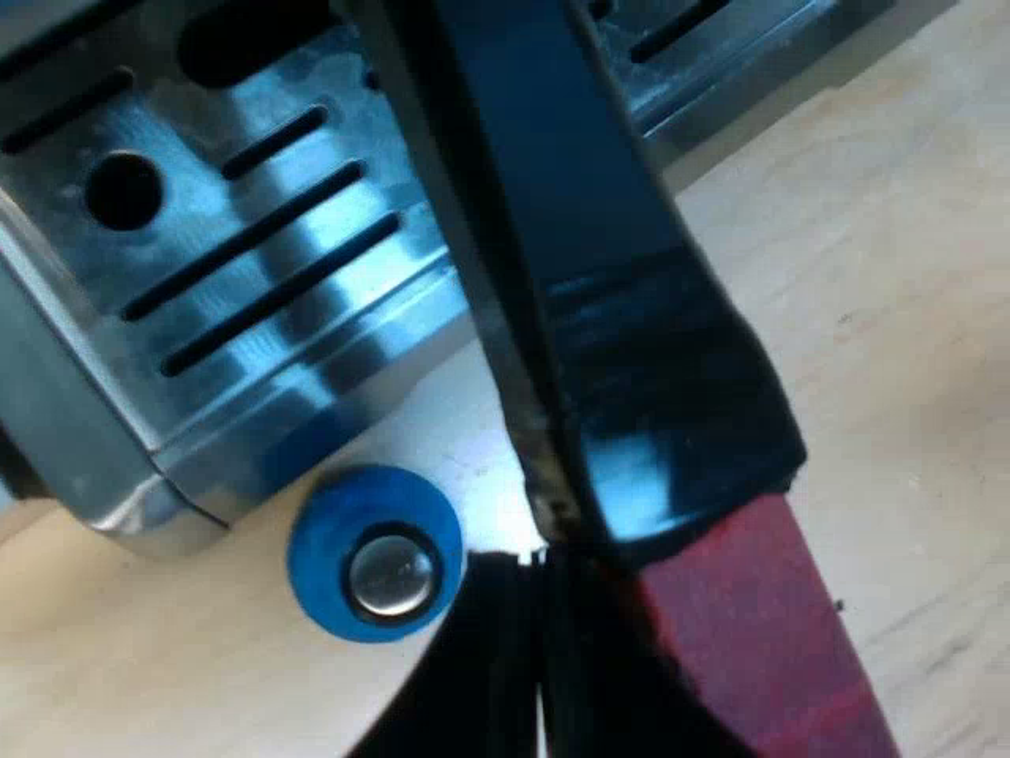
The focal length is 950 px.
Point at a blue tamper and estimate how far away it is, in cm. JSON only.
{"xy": [376, 553], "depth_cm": 26.3}
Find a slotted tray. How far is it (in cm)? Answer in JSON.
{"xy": [237, 207], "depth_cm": 22.7}
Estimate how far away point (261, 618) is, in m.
0.274
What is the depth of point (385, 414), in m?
0.277
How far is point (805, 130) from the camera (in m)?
0.327
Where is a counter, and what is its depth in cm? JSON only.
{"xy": [884, 239], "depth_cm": 33.1}
